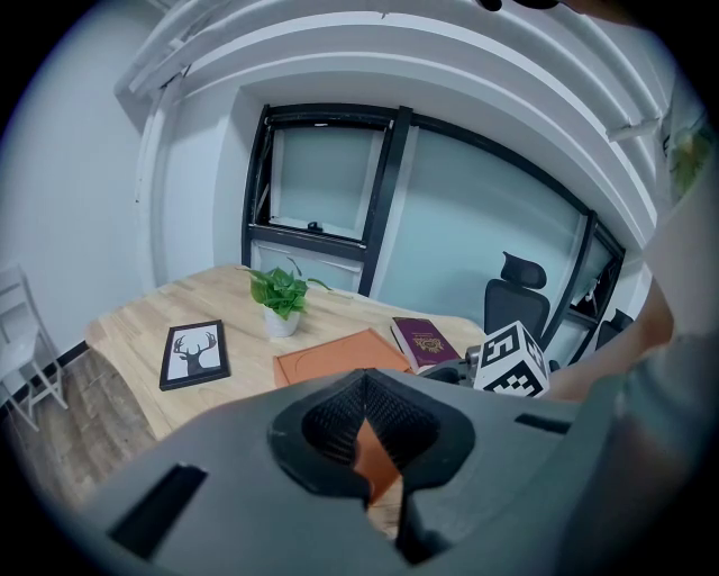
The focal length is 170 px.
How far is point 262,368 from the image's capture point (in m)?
0.33

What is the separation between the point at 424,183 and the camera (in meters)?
0.90

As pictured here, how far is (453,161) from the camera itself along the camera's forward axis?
0.82m

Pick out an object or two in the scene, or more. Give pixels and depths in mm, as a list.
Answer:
- box (336, 358): 324 mm

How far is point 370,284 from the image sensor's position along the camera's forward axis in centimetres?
105.9

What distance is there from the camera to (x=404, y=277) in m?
1.11

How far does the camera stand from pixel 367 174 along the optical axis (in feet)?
3.23

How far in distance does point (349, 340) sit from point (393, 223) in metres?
0.85

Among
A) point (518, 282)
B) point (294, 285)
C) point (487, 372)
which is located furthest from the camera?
point (518, 282)

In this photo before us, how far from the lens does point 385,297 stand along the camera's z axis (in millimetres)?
1184

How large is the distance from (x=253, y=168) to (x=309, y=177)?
39.4 cm

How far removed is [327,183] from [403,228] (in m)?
0.61

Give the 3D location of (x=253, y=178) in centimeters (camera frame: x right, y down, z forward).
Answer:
(-73.1, -74.2, 92.4)

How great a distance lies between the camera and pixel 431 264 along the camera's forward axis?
1.06 m

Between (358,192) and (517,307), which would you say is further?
(358,192)

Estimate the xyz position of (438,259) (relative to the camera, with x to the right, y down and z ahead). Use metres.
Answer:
(0.507, -0.183, 1.043)

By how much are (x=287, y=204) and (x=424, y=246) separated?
1.04m

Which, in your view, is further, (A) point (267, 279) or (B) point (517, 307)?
(B) point (517, 307)
